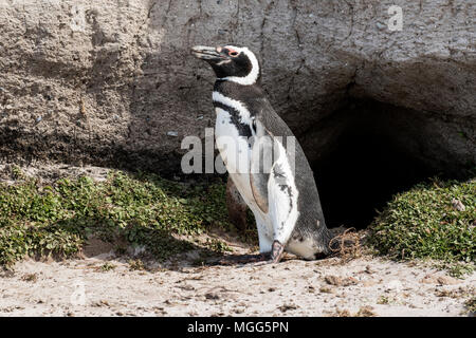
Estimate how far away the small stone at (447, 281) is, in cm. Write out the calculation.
Edge pixels: (436, 280), (458, 280)
Actual span: about 11.6 cm
Apparent span = 458 - 436 = 22 px
Focal length: about 1300 px
Distance = focal length * actual span / apparent span = 1300 * 11.6 / 22 = 685.5 cm
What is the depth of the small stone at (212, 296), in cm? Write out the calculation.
Edge pixels: (204, 295), (219, 296)
Actual span: about 7.7 cm
Apparent span = sqrt((219 - 204)^2 + (296 - 295)^2) = 15 px
Distance = focal length * actual span / apparent span = 1300 * 7.7 / 15 = 667.3 cm
